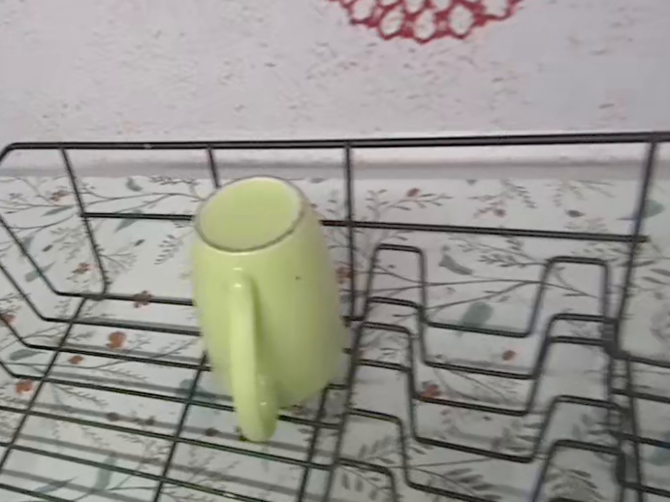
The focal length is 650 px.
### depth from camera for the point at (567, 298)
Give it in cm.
46.4

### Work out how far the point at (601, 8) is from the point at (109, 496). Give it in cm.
43.7

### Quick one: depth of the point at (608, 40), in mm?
530

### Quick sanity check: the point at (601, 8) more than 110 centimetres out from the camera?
nope

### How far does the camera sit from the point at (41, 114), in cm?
61.5

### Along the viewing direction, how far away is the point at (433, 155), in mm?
580

